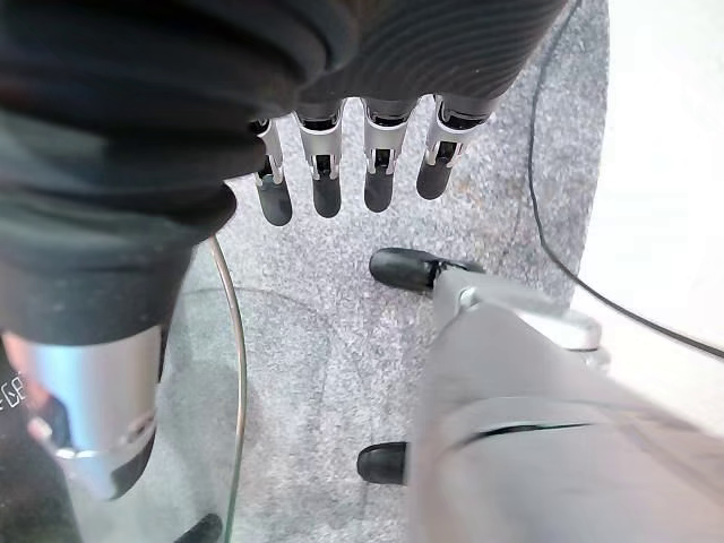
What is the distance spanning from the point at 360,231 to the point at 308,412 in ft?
1.133

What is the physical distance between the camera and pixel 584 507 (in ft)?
0.361

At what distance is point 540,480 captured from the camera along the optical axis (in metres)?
0.124

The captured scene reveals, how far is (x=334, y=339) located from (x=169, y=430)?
369 millimetres

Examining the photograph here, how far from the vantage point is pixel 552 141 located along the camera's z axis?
1.917 ft

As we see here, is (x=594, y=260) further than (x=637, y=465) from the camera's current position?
Yes

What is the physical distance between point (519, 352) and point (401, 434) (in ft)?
1.597

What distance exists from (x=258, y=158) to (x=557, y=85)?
693 millimetres

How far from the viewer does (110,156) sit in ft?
0.130

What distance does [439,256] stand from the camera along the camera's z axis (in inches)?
24.25

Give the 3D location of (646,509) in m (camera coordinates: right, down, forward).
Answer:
(0.091, 0.066, 0.108)

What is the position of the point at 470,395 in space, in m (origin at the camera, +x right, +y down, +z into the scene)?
(0.064, 0.054, 0.186)

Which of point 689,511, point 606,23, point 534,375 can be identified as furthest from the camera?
point 606,23

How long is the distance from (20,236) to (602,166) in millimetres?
734

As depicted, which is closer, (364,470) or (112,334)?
(112,334)

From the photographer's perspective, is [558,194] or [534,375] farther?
[558,194]

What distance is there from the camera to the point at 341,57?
64mm

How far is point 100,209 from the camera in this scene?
43 millimetres

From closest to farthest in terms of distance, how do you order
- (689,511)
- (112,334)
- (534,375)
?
(112,334) < (689,511) < (534,375)

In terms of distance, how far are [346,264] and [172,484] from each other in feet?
1.795

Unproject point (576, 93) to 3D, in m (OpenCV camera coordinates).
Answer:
(0.370, -0.315, 0.577)

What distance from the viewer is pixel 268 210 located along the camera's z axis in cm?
16.0

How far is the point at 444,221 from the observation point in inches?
24.03
